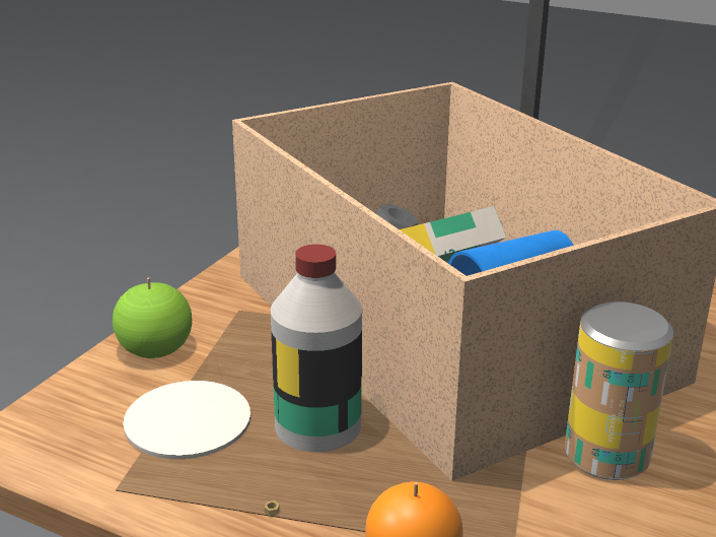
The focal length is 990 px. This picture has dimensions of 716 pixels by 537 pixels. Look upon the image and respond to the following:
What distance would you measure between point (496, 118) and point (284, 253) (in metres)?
0.268

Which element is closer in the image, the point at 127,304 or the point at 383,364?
the point at 383,364

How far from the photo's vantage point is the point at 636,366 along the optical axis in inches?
27.30

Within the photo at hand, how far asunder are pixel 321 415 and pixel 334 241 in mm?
150

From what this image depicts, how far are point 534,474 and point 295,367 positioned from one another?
0.200 meters

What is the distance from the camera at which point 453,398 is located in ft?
2.332

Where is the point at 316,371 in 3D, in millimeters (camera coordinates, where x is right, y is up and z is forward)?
(-31, -76, 737)

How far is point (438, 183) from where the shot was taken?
111.1cm

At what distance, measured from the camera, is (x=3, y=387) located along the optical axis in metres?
2.045

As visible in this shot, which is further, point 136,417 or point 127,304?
point 127,304

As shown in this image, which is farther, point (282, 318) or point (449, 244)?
point (449, 244)

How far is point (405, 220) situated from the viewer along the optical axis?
1023 millimetres

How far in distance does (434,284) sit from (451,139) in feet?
1.382

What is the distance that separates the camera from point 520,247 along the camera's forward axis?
87.5 centimetres

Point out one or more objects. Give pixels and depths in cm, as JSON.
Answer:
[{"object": "can", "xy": [618, 389], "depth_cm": 70.4}, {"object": "coaster", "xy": [187, 419], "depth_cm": 80.2}, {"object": "bottle", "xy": [316, 355], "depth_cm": 73.1}]

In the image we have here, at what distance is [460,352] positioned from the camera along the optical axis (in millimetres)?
689

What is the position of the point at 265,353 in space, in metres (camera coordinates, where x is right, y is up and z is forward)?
(-0.084, -0.077, 0.898)

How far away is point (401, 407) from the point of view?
0.785m
